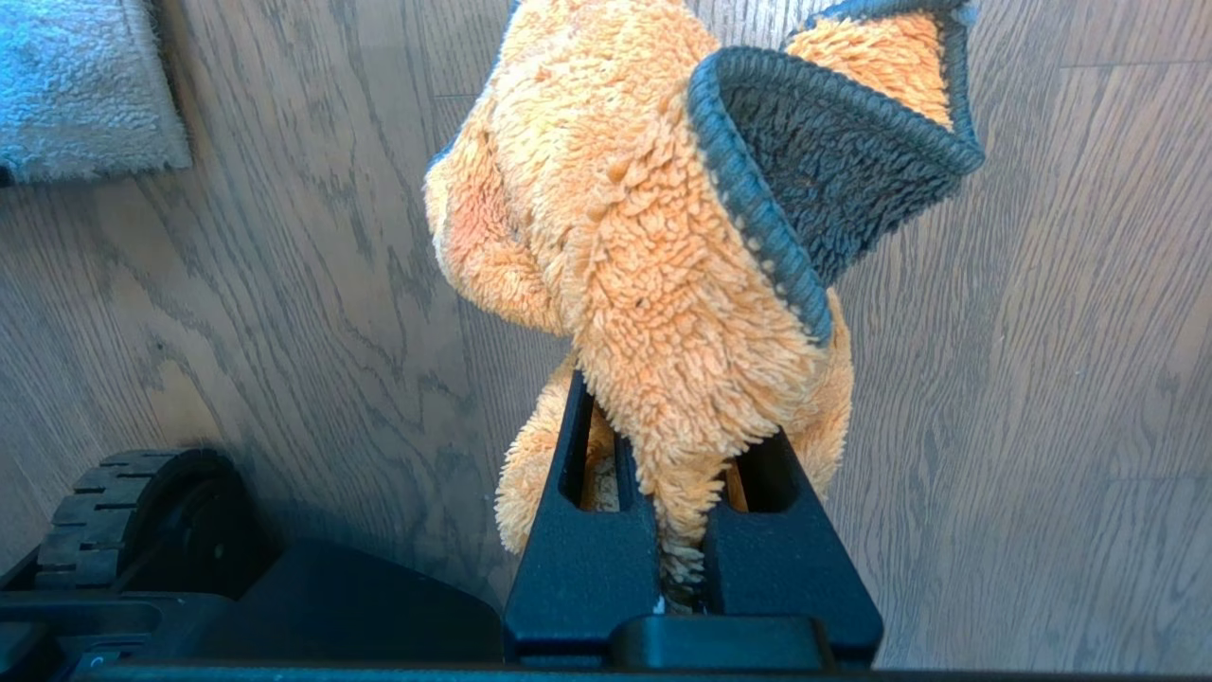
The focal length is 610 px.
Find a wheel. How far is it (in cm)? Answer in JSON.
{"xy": [107, 519], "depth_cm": 38.2}
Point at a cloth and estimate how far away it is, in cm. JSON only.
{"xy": [90, 121], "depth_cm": 36.1}
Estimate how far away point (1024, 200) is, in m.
0.413
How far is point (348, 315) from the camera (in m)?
0.442
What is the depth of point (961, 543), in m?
0.531
